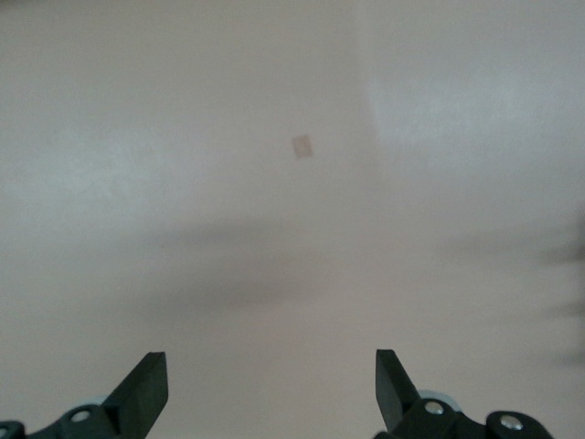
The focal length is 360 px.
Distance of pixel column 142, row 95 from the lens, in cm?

Its depth is about 49.0 cm.

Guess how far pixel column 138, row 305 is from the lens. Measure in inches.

Approximately 21.3 in.

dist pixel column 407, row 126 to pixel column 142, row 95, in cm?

I get 36.4 cm.

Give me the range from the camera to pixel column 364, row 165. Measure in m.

Looks like 0.477 m.

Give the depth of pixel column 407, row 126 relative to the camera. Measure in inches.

I'd say 18.3 in.

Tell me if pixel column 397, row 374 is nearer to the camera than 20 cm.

yes

